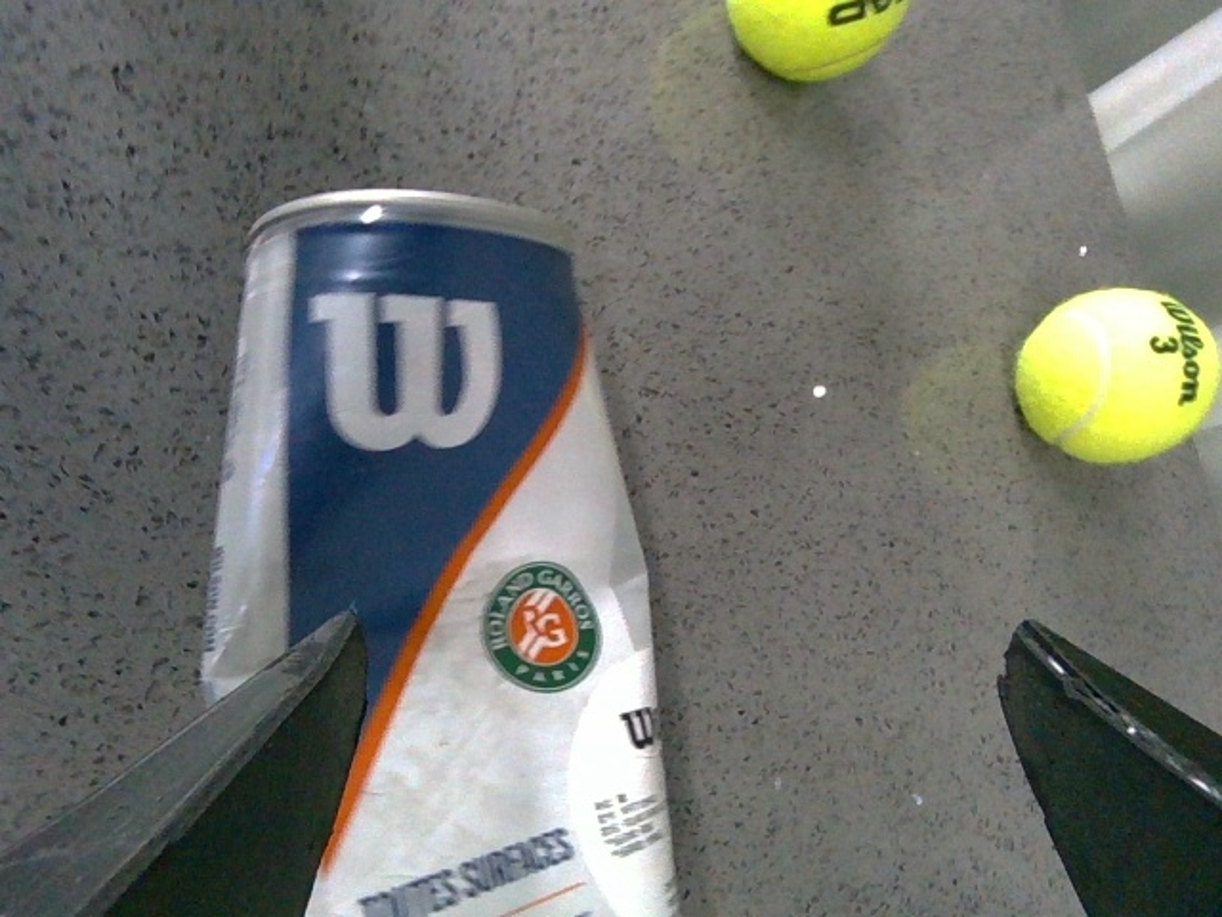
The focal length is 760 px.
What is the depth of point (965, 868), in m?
0.265
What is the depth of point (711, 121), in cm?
28.6
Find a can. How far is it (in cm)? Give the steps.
Location: (430, 574)
Edge pixels: (210, 582), (638, 541)
Apparent size = sqrt((638 - 210)^2 + (582 - 541)^2) = 430 px
Actual size: about 9.7 cm
Distance = focal length * actual size / apparent size = 760 * 9.7 / 430 = 17.1 cm
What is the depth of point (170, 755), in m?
0.072
